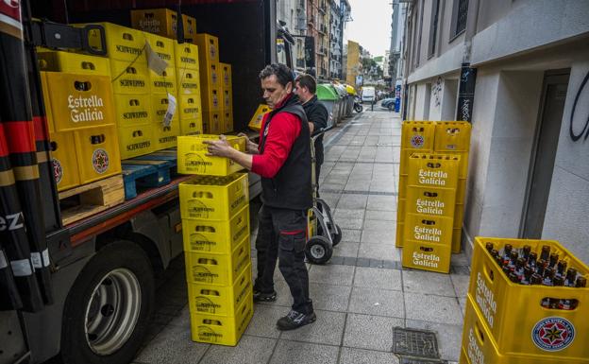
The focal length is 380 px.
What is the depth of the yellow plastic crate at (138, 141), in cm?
319.3
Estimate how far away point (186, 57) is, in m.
3.885
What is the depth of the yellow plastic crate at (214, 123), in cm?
494.5
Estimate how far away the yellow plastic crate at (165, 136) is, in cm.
362.9
